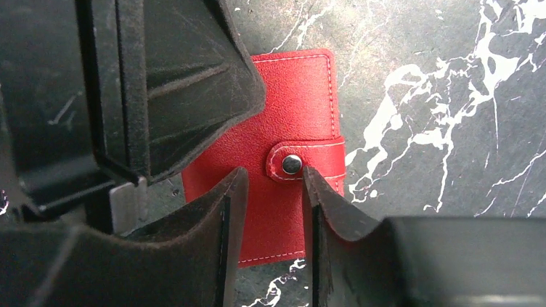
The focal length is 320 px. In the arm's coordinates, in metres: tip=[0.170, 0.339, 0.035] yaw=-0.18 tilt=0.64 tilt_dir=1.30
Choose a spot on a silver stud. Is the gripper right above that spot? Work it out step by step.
Silver stud: pixel (292, 161)
Going straight down, the gripper lands at: (272, 173)
Error right in the picture ≈ 0.009 m
Error up in the picture ≈ 0.006 m
Picture right, in the arm's axes = (cos(yaw), sin(yaw)) = (cos(-0.18), sin(-0.18)) = (0.984, -0.179)
Picture up, in the arm's axes = (-sin(yaw), cos(yaw)) = (0.179, 0.984)
Move = error right × picture right + error up × picture up = 0.009 × (0.984, -0.179) + 0.006 × (0.179, 0.984) = (0.010, 0.004) m
Target = tip + move = (0.170, 0.339) + (0.010, 0.004) = (0.180, 0.343) m
Length of the move = √(0.010² + 0.004²) = 0.011 m
Lined up (within 0.02 m)? 0.011 < 0.02, so yes
